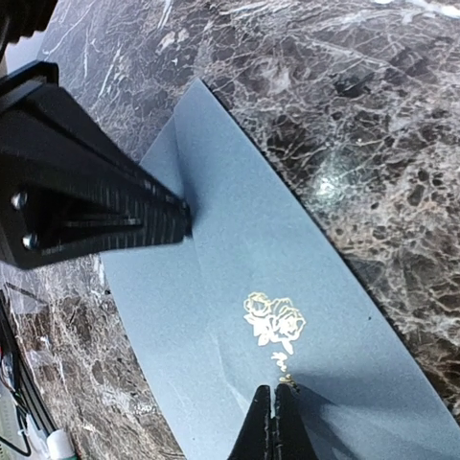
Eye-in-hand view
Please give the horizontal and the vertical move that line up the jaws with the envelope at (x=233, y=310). left by 1.4 cm, up by 1.5 cm
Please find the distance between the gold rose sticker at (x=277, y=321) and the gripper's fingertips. about 2.4 cm
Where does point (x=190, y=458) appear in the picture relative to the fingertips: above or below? below
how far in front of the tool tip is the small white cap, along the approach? about 3.8 cm
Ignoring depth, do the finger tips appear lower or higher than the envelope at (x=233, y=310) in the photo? lower
